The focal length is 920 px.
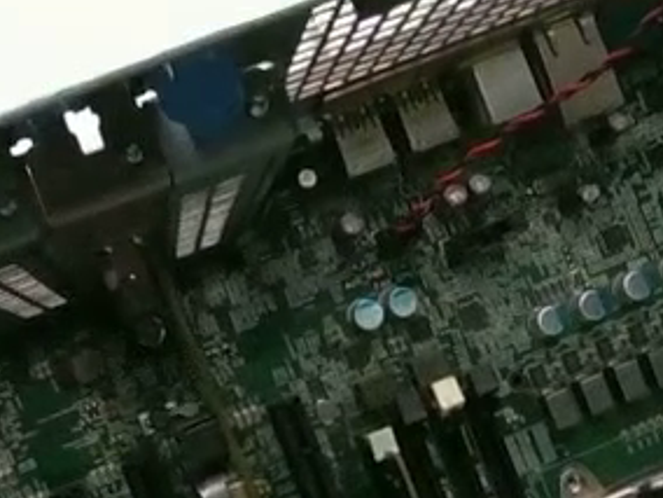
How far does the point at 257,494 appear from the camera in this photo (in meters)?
0.24

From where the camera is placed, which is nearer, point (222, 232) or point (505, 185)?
point (222, 232)

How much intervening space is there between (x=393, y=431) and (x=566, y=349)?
55mm

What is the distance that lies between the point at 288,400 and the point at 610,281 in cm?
9.7

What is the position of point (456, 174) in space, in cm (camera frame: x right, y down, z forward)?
(3.0, -1.8, 23.3)

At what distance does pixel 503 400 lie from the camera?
0.845 ft

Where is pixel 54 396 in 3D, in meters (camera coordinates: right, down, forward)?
(-0.074, 0.039, 0.238)

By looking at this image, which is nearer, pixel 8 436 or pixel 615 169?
pixel 8 436

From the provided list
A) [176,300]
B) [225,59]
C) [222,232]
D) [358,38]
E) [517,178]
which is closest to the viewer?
[225,59]

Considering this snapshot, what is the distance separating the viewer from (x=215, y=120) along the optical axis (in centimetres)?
13.7

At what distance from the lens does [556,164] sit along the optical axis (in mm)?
269

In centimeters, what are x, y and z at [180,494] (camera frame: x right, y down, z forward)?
(-4.1, 6.6, 24.0)

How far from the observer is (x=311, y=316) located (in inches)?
9.93

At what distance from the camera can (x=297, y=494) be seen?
242 mm

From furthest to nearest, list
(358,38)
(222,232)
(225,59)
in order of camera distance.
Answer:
(222,232) → (358,38) → (225,59)

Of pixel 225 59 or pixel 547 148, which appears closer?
pixel 225 59

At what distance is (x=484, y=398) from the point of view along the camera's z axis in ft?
0.82

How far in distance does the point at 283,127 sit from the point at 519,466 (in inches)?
5.84

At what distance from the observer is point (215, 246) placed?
0.24 m

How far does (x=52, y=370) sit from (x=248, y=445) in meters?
0.06

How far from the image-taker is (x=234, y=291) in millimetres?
250

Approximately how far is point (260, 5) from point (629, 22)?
0.607ft

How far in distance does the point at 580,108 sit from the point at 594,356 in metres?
0.07
